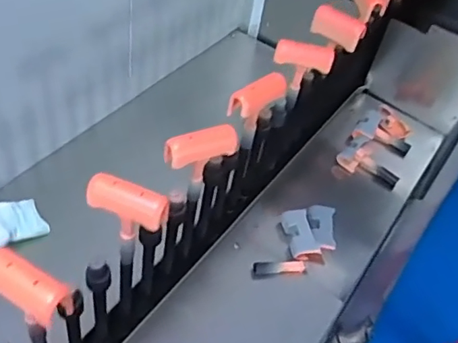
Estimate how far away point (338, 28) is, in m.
0.77
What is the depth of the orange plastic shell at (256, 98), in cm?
64.4
